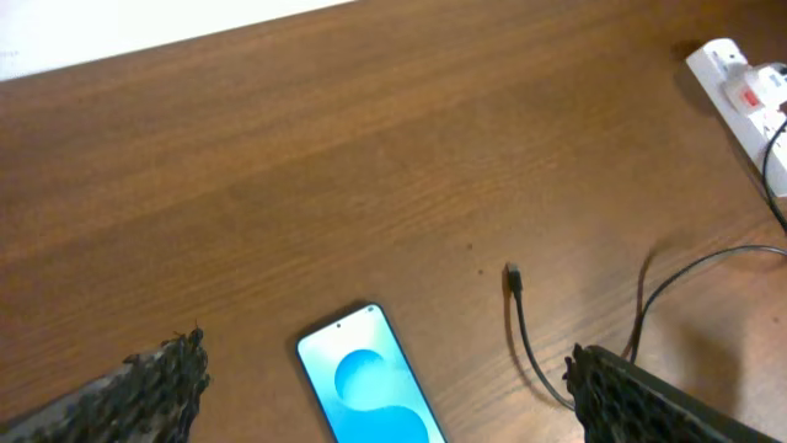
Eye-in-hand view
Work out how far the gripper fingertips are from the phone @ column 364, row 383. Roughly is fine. 9 inches.
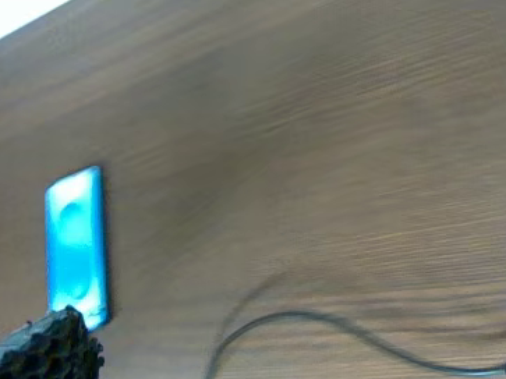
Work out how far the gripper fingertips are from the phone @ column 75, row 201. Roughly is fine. 18 inches.
